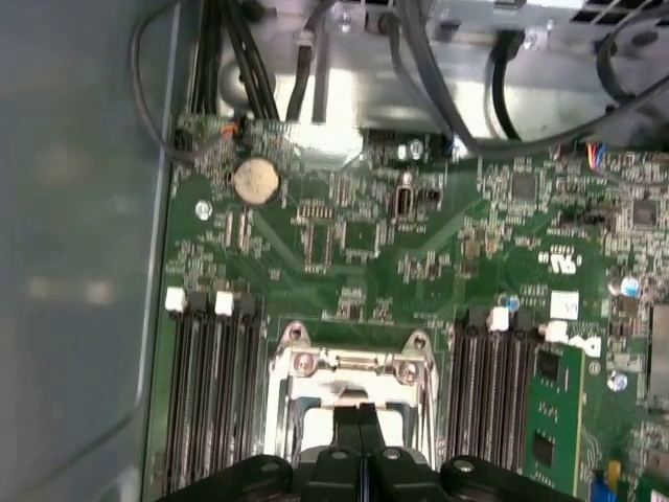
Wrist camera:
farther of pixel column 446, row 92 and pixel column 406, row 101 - Pixel column 406, row 101
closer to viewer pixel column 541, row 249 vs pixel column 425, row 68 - Pixel column 425, row 68
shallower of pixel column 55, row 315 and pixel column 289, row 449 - Pixel column 55, row 315
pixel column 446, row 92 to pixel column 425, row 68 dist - 0.5in
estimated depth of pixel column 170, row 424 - 7.2in
